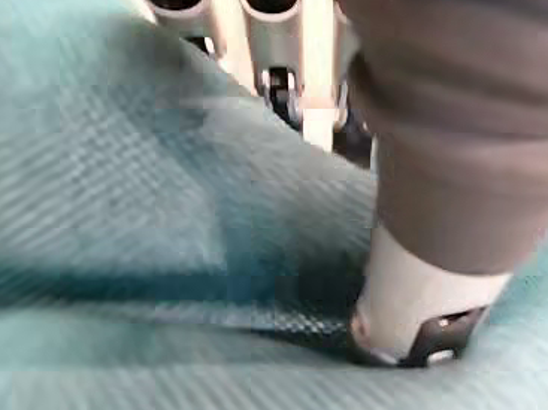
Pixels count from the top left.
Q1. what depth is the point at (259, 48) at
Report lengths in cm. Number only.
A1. 12.7

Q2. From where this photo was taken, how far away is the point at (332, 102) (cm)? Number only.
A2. 14.7

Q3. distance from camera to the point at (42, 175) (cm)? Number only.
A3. 10.5

